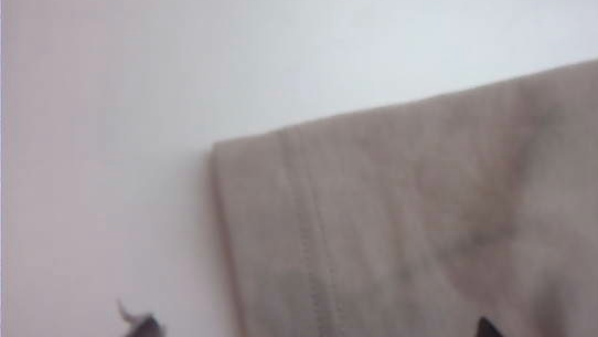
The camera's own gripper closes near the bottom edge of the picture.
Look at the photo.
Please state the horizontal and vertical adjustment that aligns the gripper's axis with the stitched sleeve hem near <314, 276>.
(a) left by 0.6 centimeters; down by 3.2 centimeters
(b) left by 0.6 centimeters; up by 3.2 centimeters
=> a
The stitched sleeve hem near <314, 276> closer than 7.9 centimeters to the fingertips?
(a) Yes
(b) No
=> a
